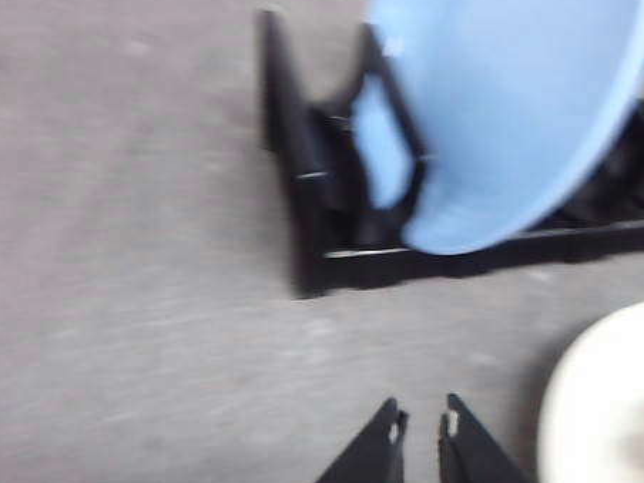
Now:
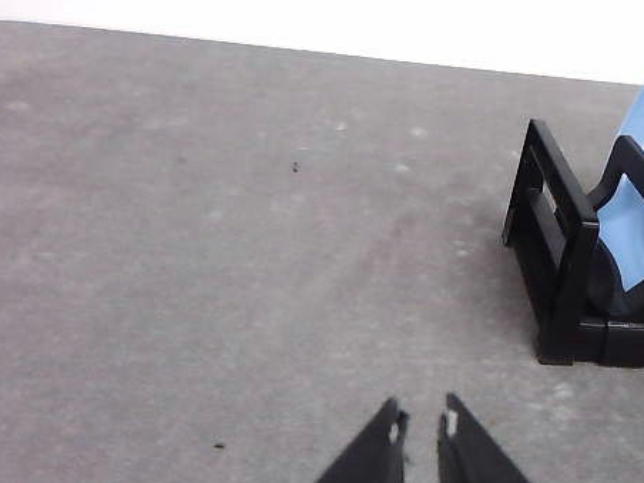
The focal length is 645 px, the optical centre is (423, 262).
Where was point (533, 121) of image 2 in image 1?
[269, 14]
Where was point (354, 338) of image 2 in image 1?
[83, 307]
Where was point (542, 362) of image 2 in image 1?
[297, 298]
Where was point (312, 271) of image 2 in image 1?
[27, 222]
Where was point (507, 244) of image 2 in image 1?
[266, 147]
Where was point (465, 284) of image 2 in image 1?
[215, 210]
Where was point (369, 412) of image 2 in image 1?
[104, 400]
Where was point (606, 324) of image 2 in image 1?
[354, 253]
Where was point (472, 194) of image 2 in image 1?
[225, 79]
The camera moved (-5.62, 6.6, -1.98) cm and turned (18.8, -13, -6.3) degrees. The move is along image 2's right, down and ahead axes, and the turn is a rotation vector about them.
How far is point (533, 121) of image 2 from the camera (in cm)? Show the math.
Same point in image 1: (269, 14)
Lens distortion: small
Without the rotation = (269, 14) rotated by (-18.8, 13, 6.3) degrees = (439, 234)
Shift in y = 234 - 121 = 113 px
Pixels from centre = 234 - 262 = -28 px
Depth = (focal length * move down - pixels from centre * move ahead) / shift = (645 * 6.6 - (-28) * (-1.98)) / 113 = (4257 - 55.44) / 113 = 4201.56 / 113 = 37.2 cm
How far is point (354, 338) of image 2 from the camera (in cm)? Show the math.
Same point in image 1: (83, 307)
Lens distortion: small
Without the rotation = (83, 307) rotated by (-18.8, 13, 6.3) degrees = (223, 488)
Shift in y = 488 - 338 = 150 px
Pixels from centre = 488 - 262 = 226 px
Depth = (focal length * move down - pixels from centre * move ahead) / shift = (645 * 6.6 - 226 * (-1.98)) / 150 = (4257 - (-447.48)) / 150 = 4704.48 / 150 = 31.4 cm
